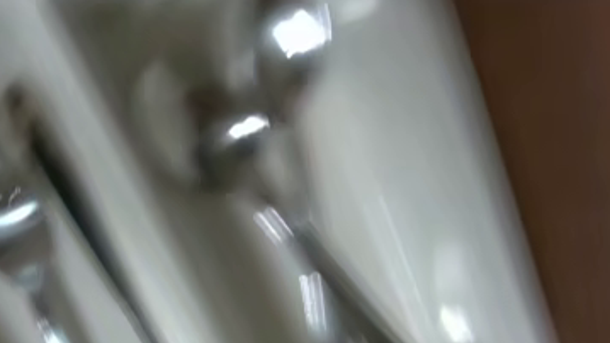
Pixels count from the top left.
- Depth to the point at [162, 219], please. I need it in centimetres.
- approx. 20.8 cm
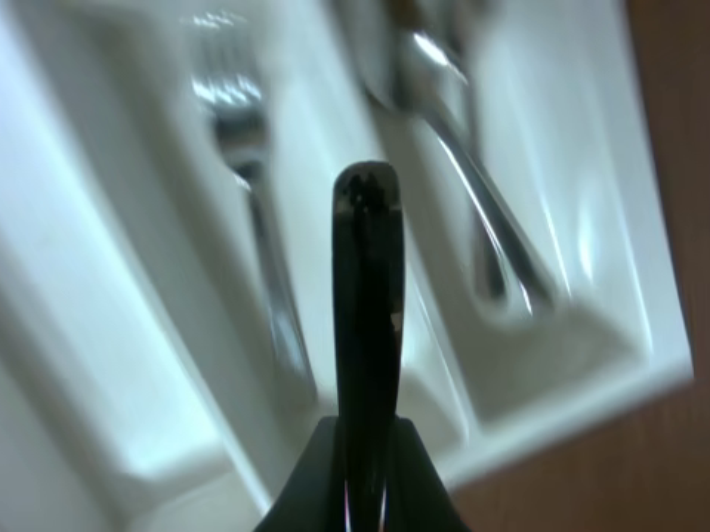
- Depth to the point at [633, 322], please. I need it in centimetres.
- approx. 23.7 cm
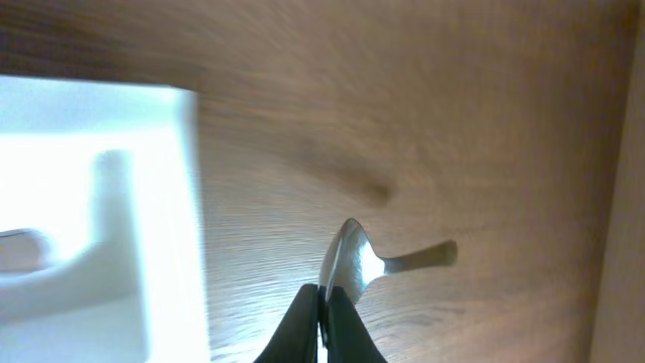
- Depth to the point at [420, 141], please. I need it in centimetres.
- approx. 28.0 cm
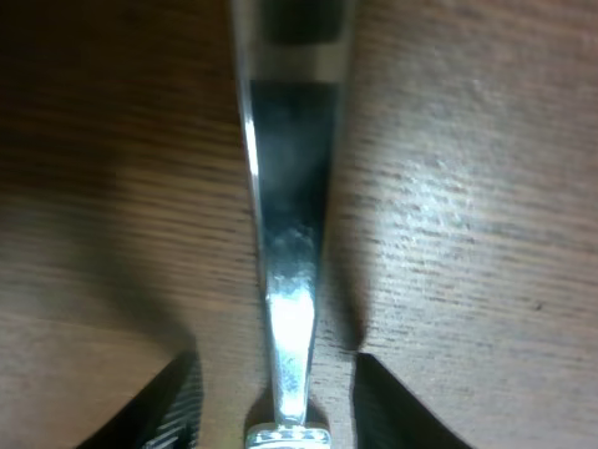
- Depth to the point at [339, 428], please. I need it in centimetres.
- approx. 12.5 cm
